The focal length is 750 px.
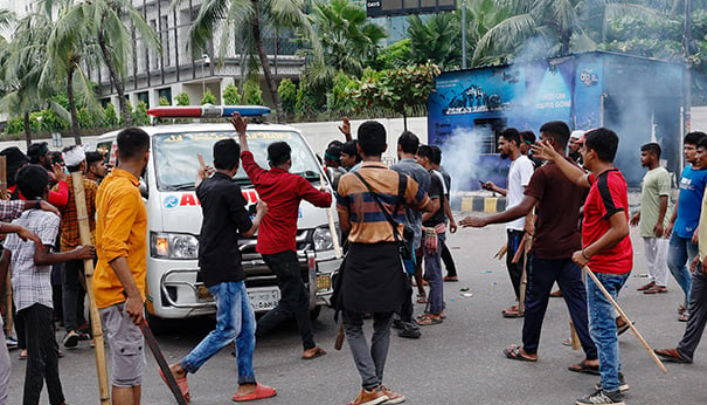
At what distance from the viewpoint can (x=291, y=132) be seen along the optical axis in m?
8.18

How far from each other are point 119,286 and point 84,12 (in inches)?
1019

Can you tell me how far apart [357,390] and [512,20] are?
24.4 m

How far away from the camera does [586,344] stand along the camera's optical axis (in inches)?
235

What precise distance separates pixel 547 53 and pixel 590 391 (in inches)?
986

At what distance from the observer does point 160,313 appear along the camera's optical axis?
21.9 feet

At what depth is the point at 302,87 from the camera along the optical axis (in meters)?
35.3

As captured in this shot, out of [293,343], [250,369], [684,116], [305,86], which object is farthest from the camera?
[305,86]

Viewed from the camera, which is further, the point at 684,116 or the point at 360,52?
the point at 360,52

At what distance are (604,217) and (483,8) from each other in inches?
1360

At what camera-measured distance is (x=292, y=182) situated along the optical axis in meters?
6.15

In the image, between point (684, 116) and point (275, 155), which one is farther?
point (684, 116)

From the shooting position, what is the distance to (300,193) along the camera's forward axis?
617cm

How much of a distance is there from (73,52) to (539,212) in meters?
27.2

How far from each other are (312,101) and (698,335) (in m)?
30.1

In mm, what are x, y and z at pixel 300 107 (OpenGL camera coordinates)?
(-2473, 4478, -35384)

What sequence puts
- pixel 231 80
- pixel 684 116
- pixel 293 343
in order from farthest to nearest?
pixel 231 80 > pixel 684 116 > pixel 293 343

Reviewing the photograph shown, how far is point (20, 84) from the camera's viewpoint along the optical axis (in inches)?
1471

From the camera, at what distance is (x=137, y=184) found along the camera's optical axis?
14.3 feet

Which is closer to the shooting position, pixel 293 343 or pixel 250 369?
pixel 250 369

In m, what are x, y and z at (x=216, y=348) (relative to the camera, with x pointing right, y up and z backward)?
(-0.97, -1.03, -5.32)

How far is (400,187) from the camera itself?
17.0 feet

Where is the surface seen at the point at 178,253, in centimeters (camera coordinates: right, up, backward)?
(-156, -45, -668)
